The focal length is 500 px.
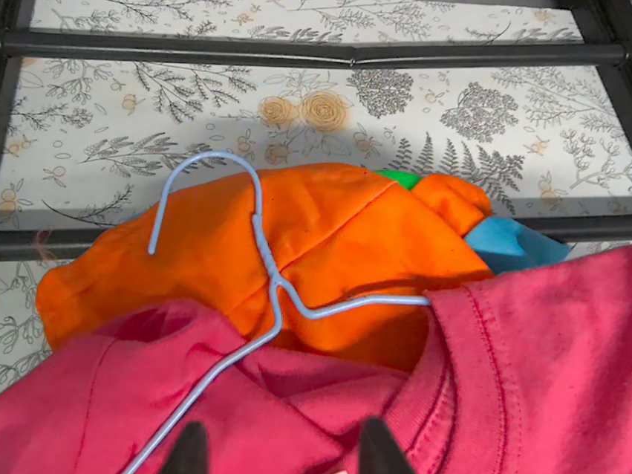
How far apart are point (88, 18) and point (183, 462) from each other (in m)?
0.421

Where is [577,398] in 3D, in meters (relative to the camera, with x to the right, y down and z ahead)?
(0.109, 0.062, 0.235)

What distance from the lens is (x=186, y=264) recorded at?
0.238 meters

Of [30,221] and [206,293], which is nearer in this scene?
[206,293]

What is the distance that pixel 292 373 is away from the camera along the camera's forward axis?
0.232m

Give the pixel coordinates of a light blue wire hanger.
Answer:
[266, 255]

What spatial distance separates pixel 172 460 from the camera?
0.307 ft

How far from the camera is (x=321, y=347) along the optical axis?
0.241 m

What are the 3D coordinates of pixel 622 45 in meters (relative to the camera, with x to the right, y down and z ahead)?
(0.273, -0.162, 0.452)

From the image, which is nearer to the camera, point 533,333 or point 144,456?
point 144,456

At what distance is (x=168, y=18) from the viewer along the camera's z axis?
0.422 m

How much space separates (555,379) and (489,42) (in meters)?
0.338

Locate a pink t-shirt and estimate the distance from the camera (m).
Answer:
[558, 448], 0.225 m

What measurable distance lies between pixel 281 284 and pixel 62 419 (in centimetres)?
10.4

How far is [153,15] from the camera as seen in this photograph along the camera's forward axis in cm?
42.1

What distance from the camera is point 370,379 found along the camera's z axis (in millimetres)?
228

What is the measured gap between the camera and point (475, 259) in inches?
10.28

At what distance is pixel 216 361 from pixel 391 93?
0.949 feet

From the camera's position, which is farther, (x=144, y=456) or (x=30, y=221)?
(x=30, y=221)
